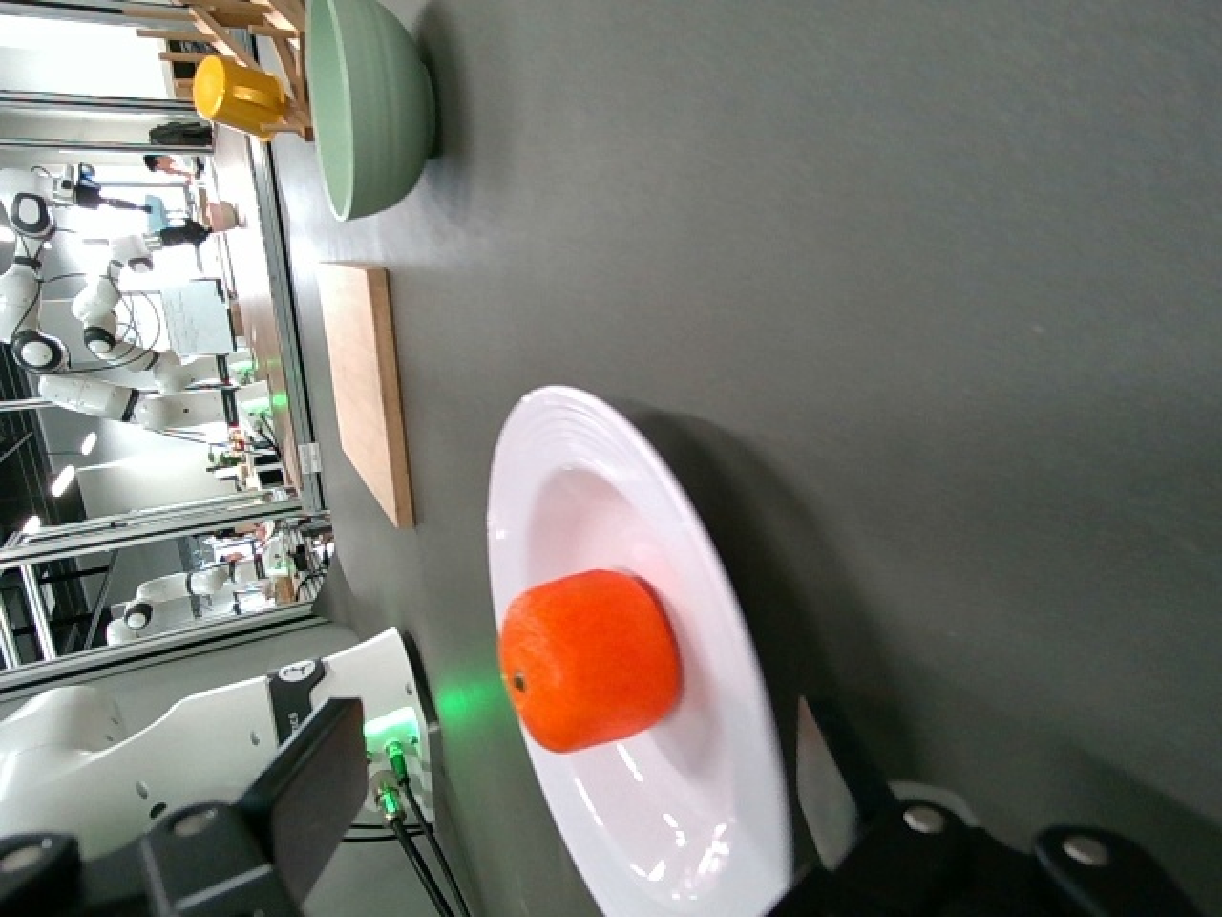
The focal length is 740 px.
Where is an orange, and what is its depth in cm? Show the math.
Location: (592, 673)
Edge pixels: (507, 683), (671, 634)
Apparent size = √((671 − 507)² + (683 − 634)²) = 171 px
Real size ≈ 6.3 cm
Distance from the camera = focal length × real size ÷ apparent size = 740 × 6.3 ÷ 171 = 27.3 cm
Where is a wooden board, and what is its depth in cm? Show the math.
Location: (354, 291)
Edge pixels: (351, 265), (377, 500)
Apparent size = √((377 − 351)² + (500 − 265)²) = 236 px
Real size ≈ 23.0 cm
Distance from the camera = focal length × real size ÷ apparent size = 740 × 23.0 ÷ 236 = 72.1 cm
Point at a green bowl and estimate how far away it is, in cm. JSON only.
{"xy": [371, 90], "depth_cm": 39.0}
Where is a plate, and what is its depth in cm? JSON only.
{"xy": [673, 812], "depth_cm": 26.9}
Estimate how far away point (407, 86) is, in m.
0.41
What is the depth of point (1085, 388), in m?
0.13
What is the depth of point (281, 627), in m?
1.30
